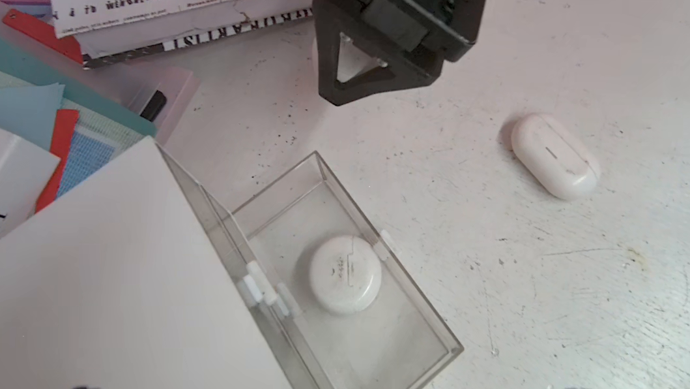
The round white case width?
The round white case: about 48 millimeters.
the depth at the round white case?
The round white case sits about 292 millimeters away.
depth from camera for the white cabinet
Depth: 167 millimeters.
